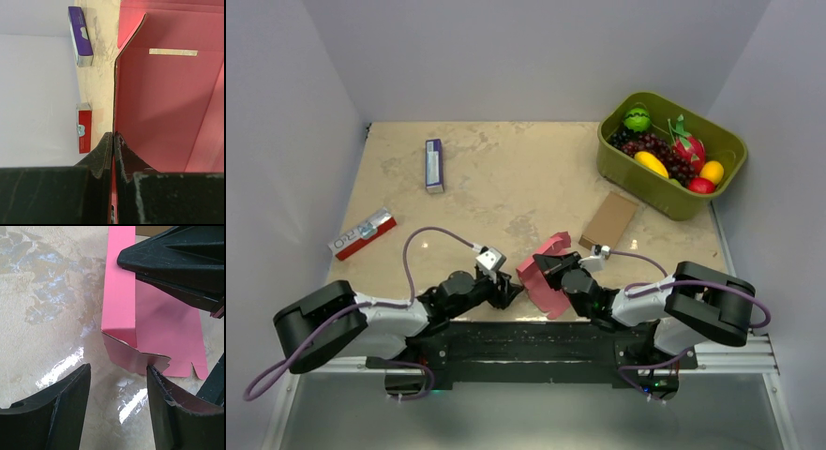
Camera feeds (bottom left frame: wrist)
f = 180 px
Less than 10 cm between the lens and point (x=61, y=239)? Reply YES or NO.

NO

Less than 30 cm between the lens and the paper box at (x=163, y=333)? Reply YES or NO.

YES

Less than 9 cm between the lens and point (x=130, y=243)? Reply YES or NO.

NO

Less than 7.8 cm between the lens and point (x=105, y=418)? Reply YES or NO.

NO

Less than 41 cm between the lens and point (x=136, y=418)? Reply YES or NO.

YES

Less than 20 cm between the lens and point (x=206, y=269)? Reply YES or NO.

YES

